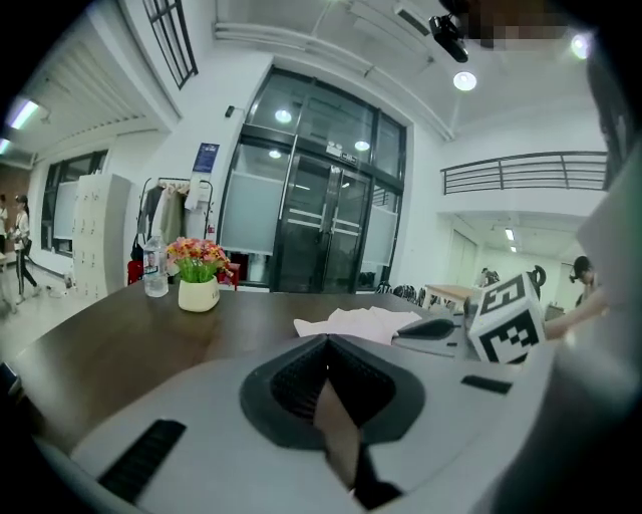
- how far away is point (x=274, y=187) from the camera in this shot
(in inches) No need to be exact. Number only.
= 90
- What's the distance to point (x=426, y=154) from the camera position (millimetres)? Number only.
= 2968
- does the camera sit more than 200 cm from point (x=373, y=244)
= yes
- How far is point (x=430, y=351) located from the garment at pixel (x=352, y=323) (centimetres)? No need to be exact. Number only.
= 30
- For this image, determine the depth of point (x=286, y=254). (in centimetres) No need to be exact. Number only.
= 249
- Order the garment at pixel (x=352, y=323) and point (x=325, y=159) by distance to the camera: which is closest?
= garment at pixel (x=352, y=323)
